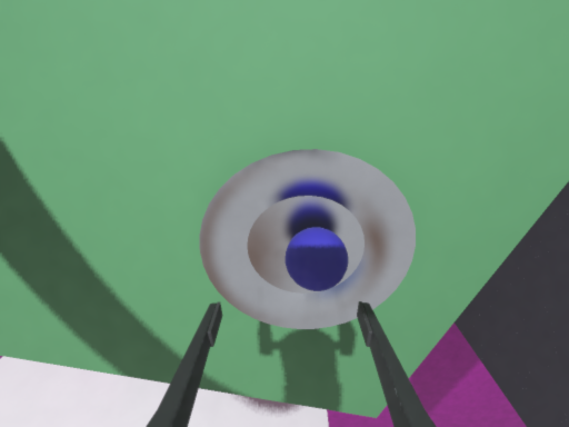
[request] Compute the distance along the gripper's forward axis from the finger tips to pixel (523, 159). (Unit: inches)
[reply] 4.5 inches.
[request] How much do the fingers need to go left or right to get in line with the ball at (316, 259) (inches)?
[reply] Right 0.8 inches.
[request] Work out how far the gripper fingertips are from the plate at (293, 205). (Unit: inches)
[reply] 4.4 inches.
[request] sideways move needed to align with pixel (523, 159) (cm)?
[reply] Right 19.7 centimeters.
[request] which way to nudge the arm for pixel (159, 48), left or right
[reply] Left.
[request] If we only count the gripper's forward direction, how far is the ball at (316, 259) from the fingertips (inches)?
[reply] 2.4 inches.
